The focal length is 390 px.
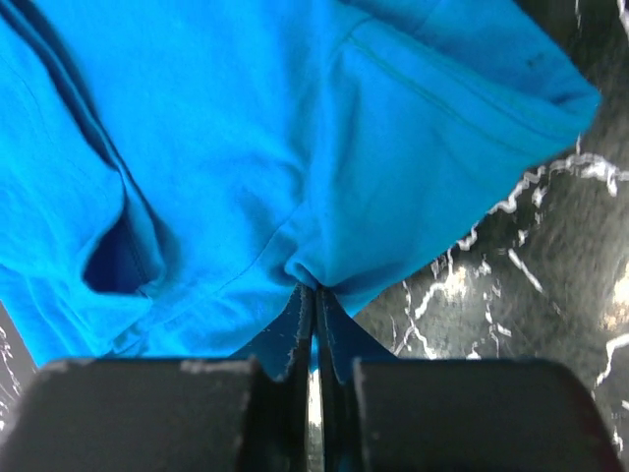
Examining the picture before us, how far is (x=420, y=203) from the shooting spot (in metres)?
0.119

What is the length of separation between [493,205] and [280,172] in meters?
0.068

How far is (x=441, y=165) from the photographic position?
112mm

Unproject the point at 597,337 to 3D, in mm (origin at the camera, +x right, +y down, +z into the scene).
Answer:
(91, 32, 125)

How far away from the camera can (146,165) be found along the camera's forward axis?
0.487 feet

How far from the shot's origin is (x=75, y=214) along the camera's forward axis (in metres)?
0.170

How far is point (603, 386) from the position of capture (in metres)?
0.133

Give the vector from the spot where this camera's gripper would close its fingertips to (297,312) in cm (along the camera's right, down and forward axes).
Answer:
(-0.4, 0.1, -3.9)

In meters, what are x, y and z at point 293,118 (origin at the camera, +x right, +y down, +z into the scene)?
(-0.008, -0.038, 0.120)

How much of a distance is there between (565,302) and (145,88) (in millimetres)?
159

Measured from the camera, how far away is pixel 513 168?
0.106 meters

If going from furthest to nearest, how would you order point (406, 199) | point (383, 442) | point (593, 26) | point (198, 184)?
1. point (198, 184)
2. point (406, 199)
3. point (593, 26)
4. point (383, 442)

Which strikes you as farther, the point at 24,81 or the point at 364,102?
the point at 24,81

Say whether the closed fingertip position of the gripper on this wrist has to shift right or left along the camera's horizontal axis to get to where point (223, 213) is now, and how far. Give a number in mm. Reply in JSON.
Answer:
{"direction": "left", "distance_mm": 34}

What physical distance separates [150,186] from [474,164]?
0.119 meters

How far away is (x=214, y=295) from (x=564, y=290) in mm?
129

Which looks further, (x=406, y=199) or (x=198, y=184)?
(x=198, y=184)

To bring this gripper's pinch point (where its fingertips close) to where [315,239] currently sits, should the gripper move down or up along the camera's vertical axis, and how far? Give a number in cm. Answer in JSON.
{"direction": "up", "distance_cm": 2.0}

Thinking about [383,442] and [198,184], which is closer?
[383,442]

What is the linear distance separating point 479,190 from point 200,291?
116 millimetres

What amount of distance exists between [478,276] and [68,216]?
0.569ft

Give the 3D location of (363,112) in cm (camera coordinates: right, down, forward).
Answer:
(1.3, -3.7, 11.2)

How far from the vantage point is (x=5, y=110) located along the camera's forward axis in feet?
0.512

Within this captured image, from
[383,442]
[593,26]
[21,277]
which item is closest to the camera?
[383,442]

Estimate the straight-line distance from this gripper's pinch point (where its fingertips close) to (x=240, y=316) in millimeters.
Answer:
36

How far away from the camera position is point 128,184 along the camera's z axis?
15.5 cm

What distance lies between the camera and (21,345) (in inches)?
11.40
